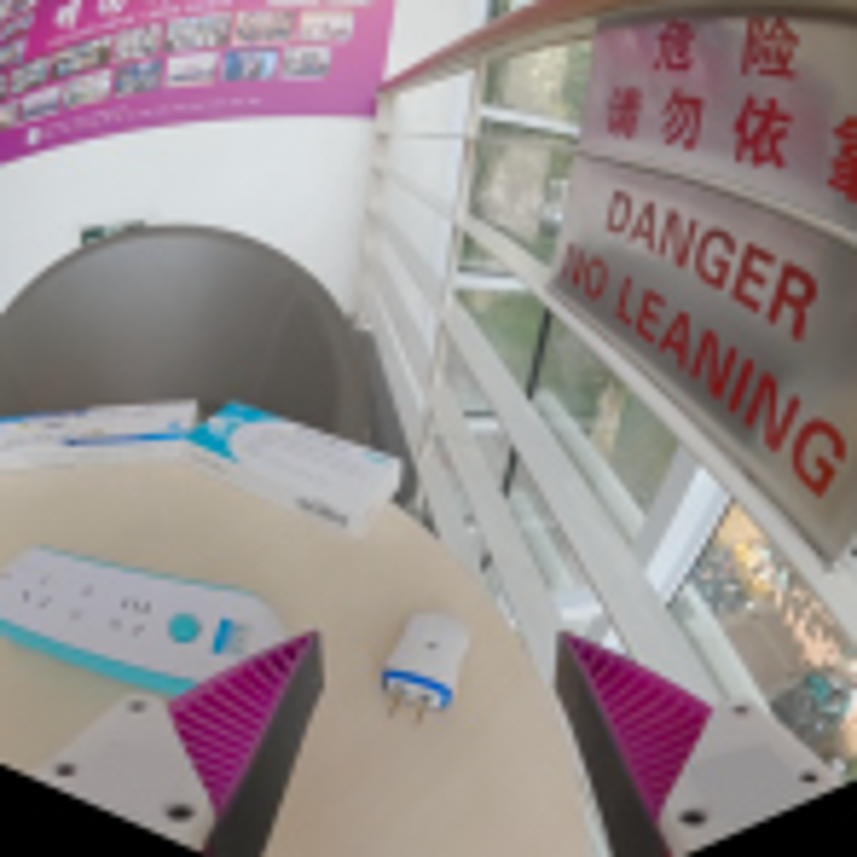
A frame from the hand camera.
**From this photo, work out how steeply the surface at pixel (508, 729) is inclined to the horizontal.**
~0°

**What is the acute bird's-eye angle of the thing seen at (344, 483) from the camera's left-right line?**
~21°

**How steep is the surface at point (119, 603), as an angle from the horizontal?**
~0°

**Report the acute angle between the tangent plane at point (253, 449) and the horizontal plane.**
~6°

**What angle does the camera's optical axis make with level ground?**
~32°

